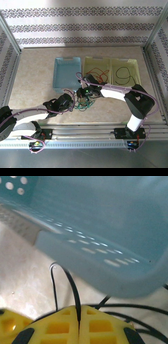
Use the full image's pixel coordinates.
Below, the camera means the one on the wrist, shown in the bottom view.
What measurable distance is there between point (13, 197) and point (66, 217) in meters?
0.082

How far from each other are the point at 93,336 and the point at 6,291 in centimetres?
23.2

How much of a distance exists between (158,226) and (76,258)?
0.090 metres

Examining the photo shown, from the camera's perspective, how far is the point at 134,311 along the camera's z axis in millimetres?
129

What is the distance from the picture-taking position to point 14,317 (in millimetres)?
114

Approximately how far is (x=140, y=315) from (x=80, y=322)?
0.263 feet

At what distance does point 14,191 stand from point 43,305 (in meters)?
0.161

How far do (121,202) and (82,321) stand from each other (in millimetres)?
114

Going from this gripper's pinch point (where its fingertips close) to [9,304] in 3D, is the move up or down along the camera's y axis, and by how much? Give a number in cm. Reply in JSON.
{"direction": "down", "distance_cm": 4.3}

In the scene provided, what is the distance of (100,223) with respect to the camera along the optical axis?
0.146 m

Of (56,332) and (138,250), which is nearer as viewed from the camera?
(56,332)

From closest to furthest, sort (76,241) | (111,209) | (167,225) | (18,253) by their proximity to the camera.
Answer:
(76,241), (167,225), (111,209), (18,253)

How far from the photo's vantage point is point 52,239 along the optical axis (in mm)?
70

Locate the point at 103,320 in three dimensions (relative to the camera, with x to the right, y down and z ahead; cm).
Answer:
(1.0, 3.1, 7.1)

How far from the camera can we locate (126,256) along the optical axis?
11.3 centimetres

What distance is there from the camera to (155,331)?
12.0 centimetres

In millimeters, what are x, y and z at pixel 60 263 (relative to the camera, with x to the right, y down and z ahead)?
(-11, 1, 66)

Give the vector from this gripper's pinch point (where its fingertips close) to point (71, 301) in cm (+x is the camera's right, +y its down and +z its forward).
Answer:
(-1.1, 1.4, 7.3)

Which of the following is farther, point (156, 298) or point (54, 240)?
point (156, 298)

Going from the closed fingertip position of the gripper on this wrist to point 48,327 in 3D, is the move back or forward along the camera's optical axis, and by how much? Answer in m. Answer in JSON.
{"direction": "back", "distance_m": 0.026}

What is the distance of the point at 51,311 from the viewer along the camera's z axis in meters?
0.182

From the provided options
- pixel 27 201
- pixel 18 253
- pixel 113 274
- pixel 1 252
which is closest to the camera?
pixel 113 274

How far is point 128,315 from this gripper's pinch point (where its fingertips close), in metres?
0.063

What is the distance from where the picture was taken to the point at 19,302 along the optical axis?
217 millimetres

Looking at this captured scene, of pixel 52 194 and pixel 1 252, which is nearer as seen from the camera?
pixel 52 194

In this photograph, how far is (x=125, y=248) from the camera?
0.131 metres

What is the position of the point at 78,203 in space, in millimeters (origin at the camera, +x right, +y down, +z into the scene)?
(-7, -66, 161)
